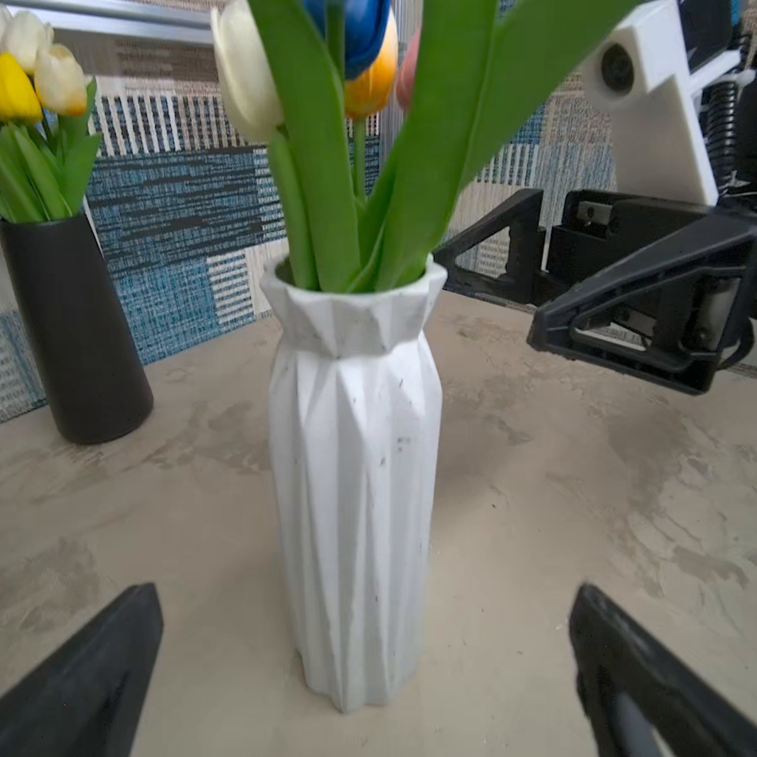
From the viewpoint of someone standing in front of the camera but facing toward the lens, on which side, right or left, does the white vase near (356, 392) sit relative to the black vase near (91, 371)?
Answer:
left
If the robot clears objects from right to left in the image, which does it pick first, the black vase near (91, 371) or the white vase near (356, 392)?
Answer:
the white vase
